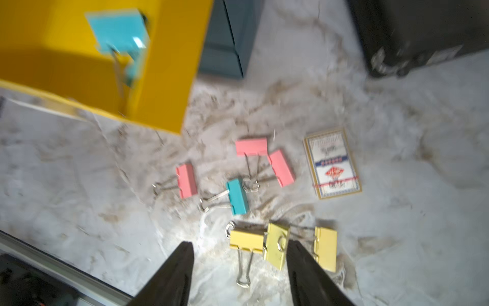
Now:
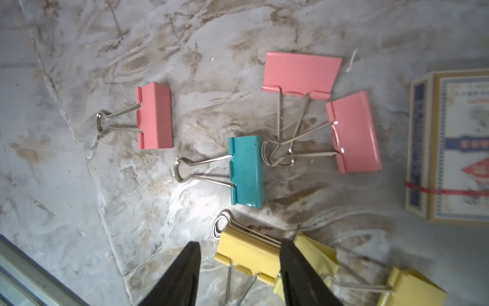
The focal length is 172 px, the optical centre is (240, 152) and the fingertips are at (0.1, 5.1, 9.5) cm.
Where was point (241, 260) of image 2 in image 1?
[243, 244]
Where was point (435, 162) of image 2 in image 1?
[314, 173]
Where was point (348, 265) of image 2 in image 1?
[298, 234]
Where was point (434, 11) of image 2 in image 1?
[301, 109]
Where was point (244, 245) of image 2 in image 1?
[243, 235]
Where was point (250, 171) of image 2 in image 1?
[238, 196]
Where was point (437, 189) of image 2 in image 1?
[318, 185]
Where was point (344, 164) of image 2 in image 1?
[281, 183]
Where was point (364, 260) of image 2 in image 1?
[305, 229]
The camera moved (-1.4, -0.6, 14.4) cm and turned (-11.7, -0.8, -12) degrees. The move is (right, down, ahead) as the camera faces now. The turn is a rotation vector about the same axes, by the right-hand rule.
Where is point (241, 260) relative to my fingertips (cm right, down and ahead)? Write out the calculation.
Same point in image 1: (243, 244)
Lens distortion: small
Without the rotation = (243, 244) rotated by (11.7, 0.8, 12) degrees = (231, 202)
Parallax in y = 202 − 260 = -58 px
Pixels from centre = 202 − 152 = 50 px
Depth = (focal length × move down − pixels from centre × move ahead) ÷ parallax = (172 × (-0.6) − 50 × 14.4) ÷ (-58) = (-103.2 − 720) ÷ (-58) = -823.2 ÷ (-58) = 14.2 cm
Right of the camera ≈ 0.1 cm
Down from the camera ≈ 8.3 cm
From the fingertips = (right, down, depth) − fingertips = (0.1, 8.3, 14.2) − (0.1, 5.1, 9.5) = (0.0, 3.2, 4.7) cm
Between the fingers? no
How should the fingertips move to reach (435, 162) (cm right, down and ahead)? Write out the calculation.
Same point in image 1: (314, 173)
Lens distortion: small
Without the rotation = (314, 173) rotated by (11.7, 0.8, 12) degrees = (314, 153)
Parallax in x = 314 − 435 = -121 px
Pixels from centre = 314 − 240 = 74 px
Depth = (focal length × move right − pixels from centre × move ahead) ÷ parallax = (172 × (-1.4) − 74 × 14.4) ÷ (-121) = (-240.8 − 1065.6) ÷ (-121) = -1306.4 ÷ (-121) = 10.8 cm
Right of the camera = (x − centre x) × depth ÷ focal length = (435 − 240) × 10.8 ÷ 172 = 12.2 cm
Down from the camera = (y − centre y) × depth ÷ focal length = (162 − 152) × 10.8 ÷ 172 = 0.6 cm
From the fingertips = (right, down, depth) − fingertips = (12.2, 0.6, 10.8) − (0.1, 5.1, 9.5) = (12.1, -4.5, 1.3) cm
Between the fingers? no
